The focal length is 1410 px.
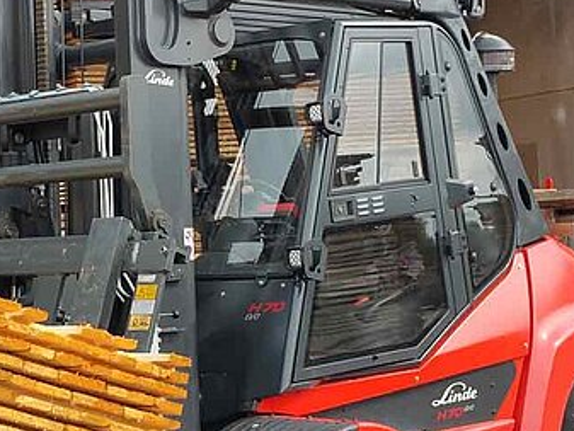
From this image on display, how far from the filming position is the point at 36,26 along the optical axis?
5048 mm

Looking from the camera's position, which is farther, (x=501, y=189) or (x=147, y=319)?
(x=501, y=189)

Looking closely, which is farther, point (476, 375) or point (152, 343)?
point (476, 375)

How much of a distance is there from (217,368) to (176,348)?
378 mm

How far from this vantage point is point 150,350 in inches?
169

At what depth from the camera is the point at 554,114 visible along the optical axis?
11.9 meters

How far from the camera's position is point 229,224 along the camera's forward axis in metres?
4.99

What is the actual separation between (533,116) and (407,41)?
7.05 metres

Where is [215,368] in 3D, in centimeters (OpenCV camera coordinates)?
(-25, 53, 485)

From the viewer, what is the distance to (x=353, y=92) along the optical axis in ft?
16.3

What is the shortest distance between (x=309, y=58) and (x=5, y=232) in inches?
48.0

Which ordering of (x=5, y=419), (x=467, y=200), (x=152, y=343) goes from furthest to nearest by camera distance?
(x=467, y=200) → (x=152, y=343) → (x=5, y=419)

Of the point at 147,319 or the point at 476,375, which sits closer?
the point at 147,319

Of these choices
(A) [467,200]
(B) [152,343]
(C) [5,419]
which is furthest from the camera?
(A) [467,200]

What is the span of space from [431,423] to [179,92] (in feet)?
5.33

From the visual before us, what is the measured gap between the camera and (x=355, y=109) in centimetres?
496

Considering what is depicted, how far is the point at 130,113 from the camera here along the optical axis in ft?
14.0

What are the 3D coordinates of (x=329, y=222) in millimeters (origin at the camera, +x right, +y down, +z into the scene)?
(143, 23, 4801)

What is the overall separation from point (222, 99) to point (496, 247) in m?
1.27

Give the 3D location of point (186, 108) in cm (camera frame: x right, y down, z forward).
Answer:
(-33, -35, 459)

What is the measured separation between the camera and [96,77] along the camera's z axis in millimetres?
5696

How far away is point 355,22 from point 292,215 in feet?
2.42

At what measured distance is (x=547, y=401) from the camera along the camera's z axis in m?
5.75
